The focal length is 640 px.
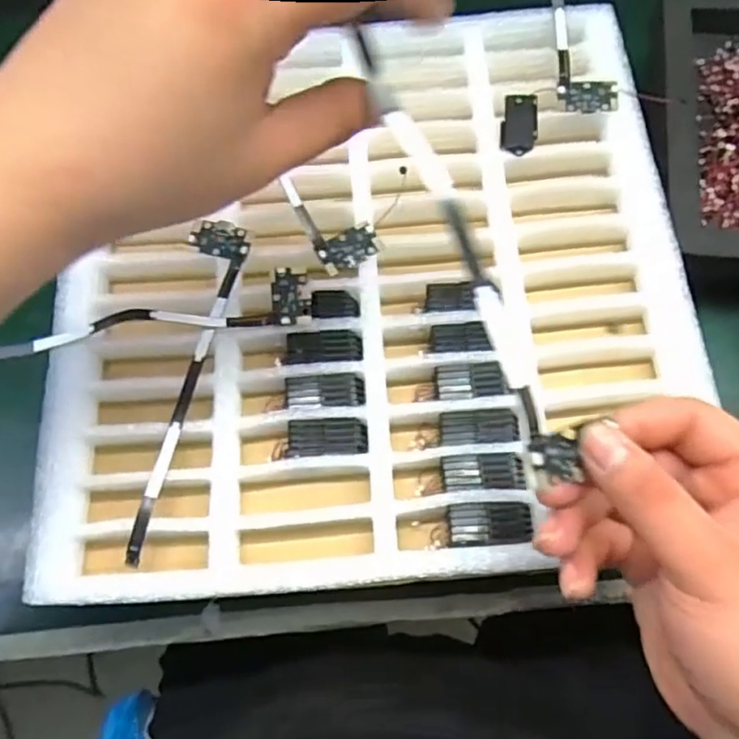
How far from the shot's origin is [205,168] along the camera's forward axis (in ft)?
0.67

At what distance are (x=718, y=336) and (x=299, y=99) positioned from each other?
14.58 inches

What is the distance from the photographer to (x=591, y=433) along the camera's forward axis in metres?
0.23

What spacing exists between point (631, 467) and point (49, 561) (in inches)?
10.22

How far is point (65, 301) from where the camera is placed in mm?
353

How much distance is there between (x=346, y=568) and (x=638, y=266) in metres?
0.23

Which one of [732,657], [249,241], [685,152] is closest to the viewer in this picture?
[732,657]

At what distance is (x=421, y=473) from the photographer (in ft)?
1.09

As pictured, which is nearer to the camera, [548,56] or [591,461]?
[591,461]

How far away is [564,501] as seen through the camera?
0.797ft

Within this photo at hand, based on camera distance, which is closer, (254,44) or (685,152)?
(254,44)

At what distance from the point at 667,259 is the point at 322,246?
0.19 meters

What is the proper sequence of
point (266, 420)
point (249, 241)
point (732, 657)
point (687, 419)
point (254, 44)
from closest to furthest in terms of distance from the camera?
point (254, 44)
point (732, 657)
point (687, 419)
point (266, 420)
point (249, 241)

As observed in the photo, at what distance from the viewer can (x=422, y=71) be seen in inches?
16.28

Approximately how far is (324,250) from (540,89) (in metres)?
0.17

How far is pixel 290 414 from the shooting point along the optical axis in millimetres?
329

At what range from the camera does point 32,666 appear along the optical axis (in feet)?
3.23

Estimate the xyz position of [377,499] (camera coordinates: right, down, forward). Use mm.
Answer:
(4, 64, 312)

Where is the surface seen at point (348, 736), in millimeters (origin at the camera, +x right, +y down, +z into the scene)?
(-12, 200, 348)

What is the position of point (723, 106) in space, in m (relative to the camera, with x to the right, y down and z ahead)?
(0.242, -0.180, 0.437)

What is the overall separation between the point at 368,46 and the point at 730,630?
23.4cm

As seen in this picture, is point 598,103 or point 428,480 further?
point 598,103

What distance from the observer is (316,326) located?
1.129 feet
